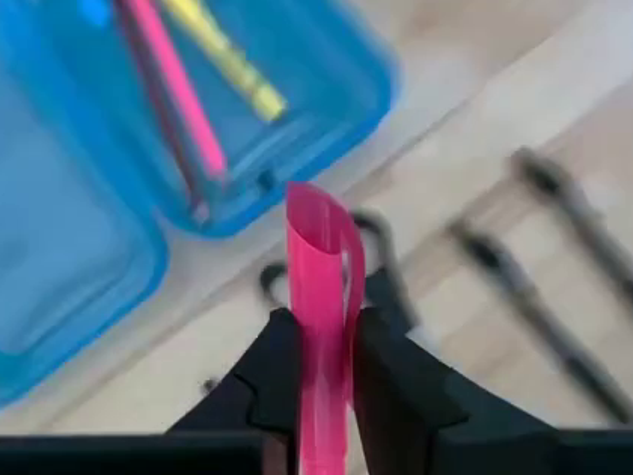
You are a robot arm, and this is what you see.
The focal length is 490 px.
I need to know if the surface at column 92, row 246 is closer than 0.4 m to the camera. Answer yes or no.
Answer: yes
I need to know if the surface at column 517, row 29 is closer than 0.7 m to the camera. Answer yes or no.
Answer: yes
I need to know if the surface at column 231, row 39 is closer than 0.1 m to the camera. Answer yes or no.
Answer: no
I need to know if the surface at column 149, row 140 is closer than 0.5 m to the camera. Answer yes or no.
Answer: yes
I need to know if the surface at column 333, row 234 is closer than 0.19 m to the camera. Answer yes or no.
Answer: yes
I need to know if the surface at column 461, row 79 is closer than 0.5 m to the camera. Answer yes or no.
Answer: yes
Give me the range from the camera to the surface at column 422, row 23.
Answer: approximately 0.288 m
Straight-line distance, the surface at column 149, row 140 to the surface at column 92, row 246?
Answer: approximately 0.068 m
